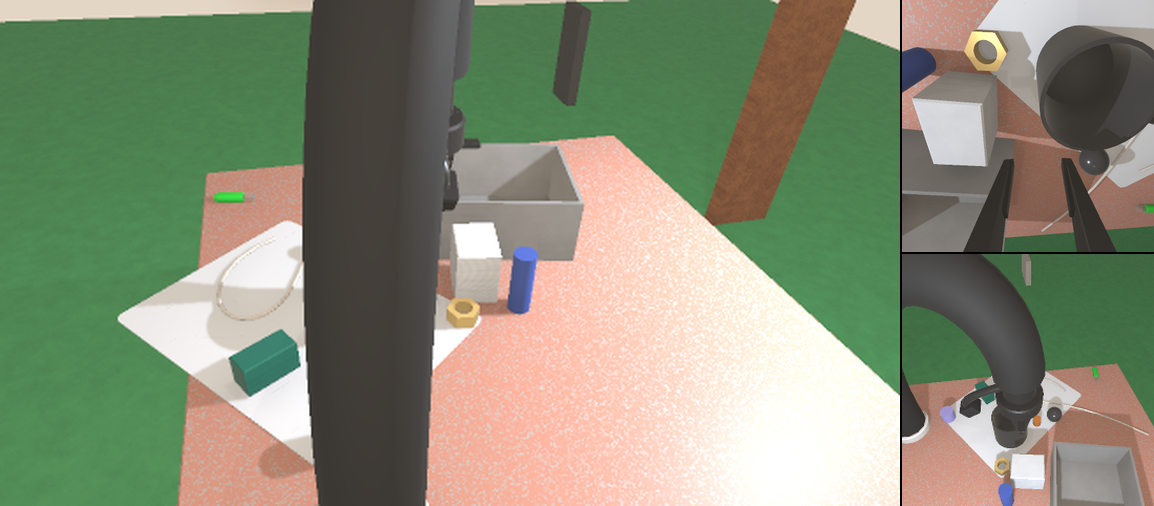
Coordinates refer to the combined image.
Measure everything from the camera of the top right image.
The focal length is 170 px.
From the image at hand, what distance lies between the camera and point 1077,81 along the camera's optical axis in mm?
180

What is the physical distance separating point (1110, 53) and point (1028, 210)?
30.1 cm

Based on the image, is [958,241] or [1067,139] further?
[958,241]

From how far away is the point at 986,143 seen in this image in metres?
0.15

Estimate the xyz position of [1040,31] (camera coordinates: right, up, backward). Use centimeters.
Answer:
(1.2, 8.8, -15.8)

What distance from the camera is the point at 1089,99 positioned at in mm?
192

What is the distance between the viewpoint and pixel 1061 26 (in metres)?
0.15

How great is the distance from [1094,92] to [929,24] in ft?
0.57

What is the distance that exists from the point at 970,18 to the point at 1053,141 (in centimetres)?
16.6

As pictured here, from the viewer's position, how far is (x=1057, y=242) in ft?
8.01

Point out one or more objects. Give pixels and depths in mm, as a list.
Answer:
- plug (1151, 208): 312 mm
- bin (918, 174): 171 mm
- mug (1098, 88): 184 mm
- nut (976, 54): 160 mm
- ball (1093, 162): 206 mm
- block (959, 117): 133 mm

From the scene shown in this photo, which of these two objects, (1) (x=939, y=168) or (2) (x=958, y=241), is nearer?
(1) (x=939, y=168)

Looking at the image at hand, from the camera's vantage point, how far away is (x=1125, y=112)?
0.14 metres

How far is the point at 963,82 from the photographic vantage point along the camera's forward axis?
0.16 m

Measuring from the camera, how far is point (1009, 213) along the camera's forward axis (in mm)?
337

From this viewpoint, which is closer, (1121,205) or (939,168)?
(939,168)

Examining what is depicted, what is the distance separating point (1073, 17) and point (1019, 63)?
6.5 centimetres

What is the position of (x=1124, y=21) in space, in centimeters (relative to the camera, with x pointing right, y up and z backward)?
(8.9, 9.6, -15.2)
